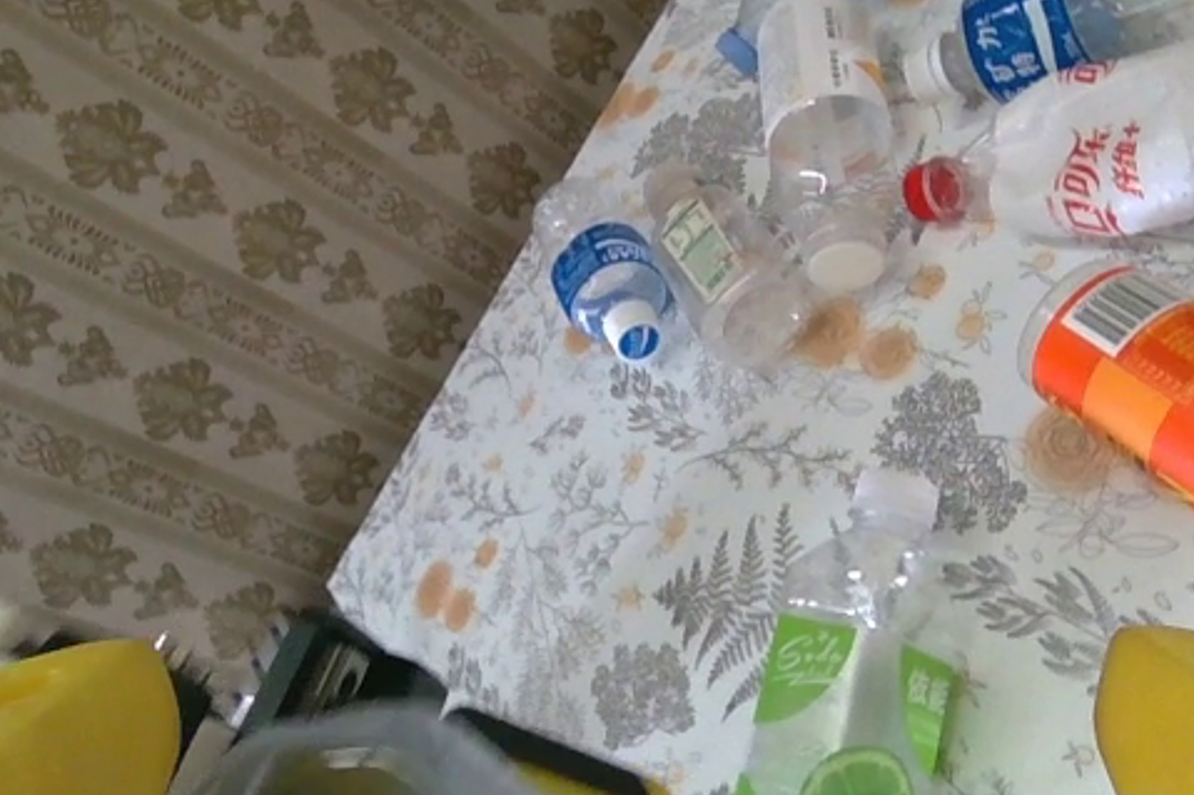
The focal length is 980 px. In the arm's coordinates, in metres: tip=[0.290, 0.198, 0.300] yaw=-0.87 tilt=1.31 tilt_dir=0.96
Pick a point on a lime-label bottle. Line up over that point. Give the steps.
Lime-label bottle: pixel (856, 714)
Spot straight below the gripper: below the picture
Error right in the picture: about -0.112 m
Error up in the picture: about 0.089 m
Picture right, in the arm's axes = (cos(yaw), sin(yaw)) = (cos(-0.87), sin(-0.87)) = (0.645, -0.764)
Picture up, in the arm's axes = (-sin(yaw), cos(yaw)) = (0.764, 0.645)
Move = error right * picture right + error up * picture up = -0.112 * (0.645, -0.764) + 0.089 * (0.764, 0.645) = (-0.004, 0.143) m
Goal = tip + move = (0.290, 0.198) + (-0.004, 0.143) = (0.286, 0.341) m
Length of the move = sqrt((-0.004)^2 + 0.143^2) = 0.143 m
Already lined up (within 0.02 m)? 0.143 >= 0.02, so no
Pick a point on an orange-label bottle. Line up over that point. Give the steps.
Orange-label bottle: pixel (1180, 390)
Spot straight below the gripper: below the picture
Error right in the picture: about 0.026 m
Error up in the picture: about 0.147 m
Picture right, in the arm's axes = (cos(yaw), sin(yaw)) = (cos(-0.87), sin(-0.87)) = (0.645, -0.764)
Picture up, in the arm's axes = (-sin(yaw), cos(yaw)) = (0.764, 0.645)
Move = error right * picture right + error up * picture up = 0.026 * (0.645, -0.764) + 0.147 * (0.764, 0.645) = (0.129, 0.075) m
Goal = tip + move = (0.290, 0.198) + (0.129, 0.075) = (0.419, 0.273) m
Length of the move = sqrt(0.129^2 + 0.075^2) = 0.149 m
Already lined up (within 0.02 m)? 0.149 >= 0.02, so no
